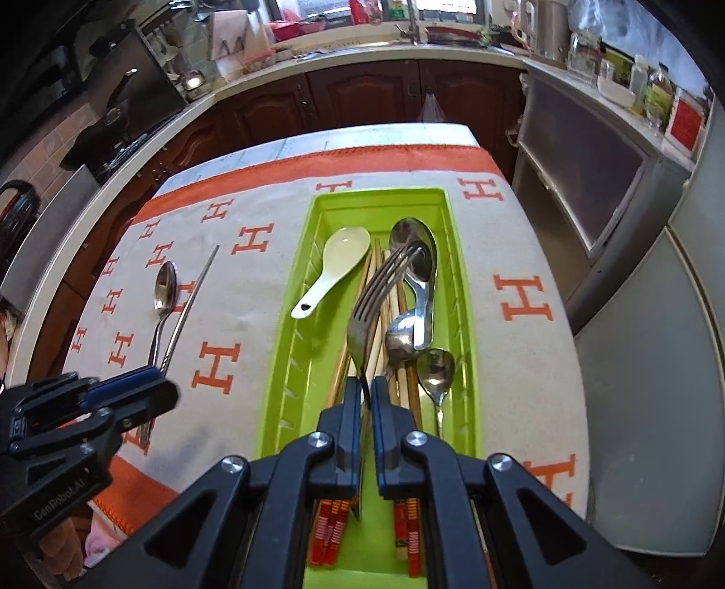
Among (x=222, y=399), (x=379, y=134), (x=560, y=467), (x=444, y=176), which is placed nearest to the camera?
(x=560, y=467)

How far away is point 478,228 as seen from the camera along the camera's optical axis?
24.6cm

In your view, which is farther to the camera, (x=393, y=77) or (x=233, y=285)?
(x=393, y=77)

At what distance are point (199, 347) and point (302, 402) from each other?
121 mm

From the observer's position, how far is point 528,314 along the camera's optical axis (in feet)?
0.635

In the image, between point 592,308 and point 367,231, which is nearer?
point 367,231

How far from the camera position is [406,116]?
0.770m

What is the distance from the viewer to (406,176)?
30.5 cm

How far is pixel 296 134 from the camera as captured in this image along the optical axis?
83.9cm

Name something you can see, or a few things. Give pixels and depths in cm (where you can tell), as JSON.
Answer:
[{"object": "black stove", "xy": [130, 154]}, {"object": "green tray", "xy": [466, 317], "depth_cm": 15.2}, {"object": "chrome sink tap", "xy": [413, 20]}, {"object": "orange-and-cream H-patterned cloth", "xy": [281, 253], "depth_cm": 26.6}]

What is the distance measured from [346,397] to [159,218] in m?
0.495

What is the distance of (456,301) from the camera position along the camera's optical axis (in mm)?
180

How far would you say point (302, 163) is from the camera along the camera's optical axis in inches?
14.16

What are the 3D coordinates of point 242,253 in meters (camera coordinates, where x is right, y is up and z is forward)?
(-0.131, 0.065, 0.277)

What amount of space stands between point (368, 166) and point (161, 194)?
46.1cm

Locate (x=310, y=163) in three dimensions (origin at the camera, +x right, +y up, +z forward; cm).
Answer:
(-7.7, 21.7, 35.6)

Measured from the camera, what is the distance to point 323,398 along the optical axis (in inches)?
7.17

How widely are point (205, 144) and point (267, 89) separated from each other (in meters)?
0.283
